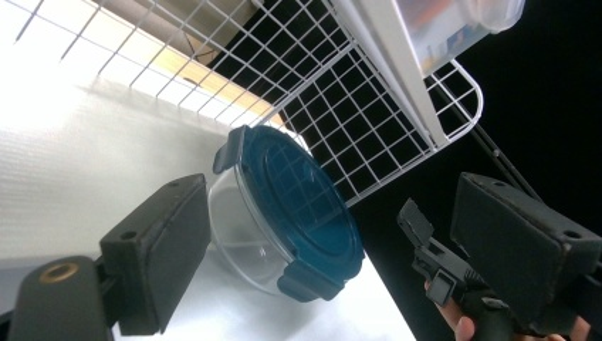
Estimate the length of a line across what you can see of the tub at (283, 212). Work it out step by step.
Physical size ≈ 13.2 cm
Opposite edges: (220, 149), (337, 292)
Size in pixels = √((337 − 220)² + (292 − 149)²) = 185 px
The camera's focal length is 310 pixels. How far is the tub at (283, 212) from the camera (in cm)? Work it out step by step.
Depth = focal length × physical size / size in pixels = 310 × 13.2 / 185 = 22.1 cm
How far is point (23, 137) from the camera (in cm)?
16.9
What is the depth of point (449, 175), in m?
1.124
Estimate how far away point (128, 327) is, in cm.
6.5
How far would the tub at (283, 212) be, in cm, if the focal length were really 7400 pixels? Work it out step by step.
Depth = focal length × physical size / size in pixels = 7400 × 13.2 / 185 = 528.0 cm
